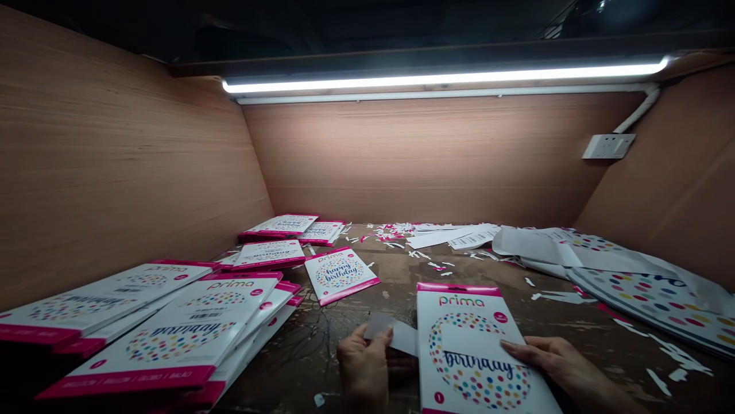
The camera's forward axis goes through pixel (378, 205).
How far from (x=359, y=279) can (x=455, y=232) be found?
0.405 meters

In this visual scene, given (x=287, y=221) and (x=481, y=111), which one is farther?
(x=287, y=221)

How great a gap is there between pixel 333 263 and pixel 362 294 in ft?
0.457

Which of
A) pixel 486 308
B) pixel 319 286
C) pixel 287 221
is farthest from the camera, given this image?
pixel 287 221

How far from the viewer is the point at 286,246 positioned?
0.510 meters

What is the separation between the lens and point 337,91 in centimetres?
50.9

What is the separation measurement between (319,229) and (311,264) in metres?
0.215

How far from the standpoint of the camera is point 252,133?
24.12 inches

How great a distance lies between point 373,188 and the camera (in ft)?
2.267

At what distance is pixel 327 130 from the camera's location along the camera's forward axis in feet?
1.961

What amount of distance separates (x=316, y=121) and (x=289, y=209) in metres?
0.456

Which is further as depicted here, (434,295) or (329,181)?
(329,181)

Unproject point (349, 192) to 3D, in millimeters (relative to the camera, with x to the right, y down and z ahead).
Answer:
(-114, -69, 711)

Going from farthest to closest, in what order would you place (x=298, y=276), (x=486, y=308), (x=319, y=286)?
(x=298, y=276)
(x=319, y=286)
(x=486, y=308)

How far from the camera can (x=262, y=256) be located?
431mm

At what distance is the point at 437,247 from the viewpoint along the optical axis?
22.30 inches

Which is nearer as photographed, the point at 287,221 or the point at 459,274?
the point at 459,274

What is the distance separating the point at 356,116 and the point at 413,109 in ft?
0.582

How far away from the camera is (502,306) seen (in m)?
0.290

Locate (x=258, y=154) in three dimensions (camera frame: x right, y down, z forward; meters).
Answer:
(-0.435, -0.245, 0.650)

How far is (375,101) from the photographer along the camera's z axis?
21.31 inches

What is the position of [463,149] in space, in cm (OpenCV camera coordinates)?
(27.8, -24.4, 58.9)

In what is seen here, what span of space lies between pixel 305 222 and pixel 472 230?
1.982 ft
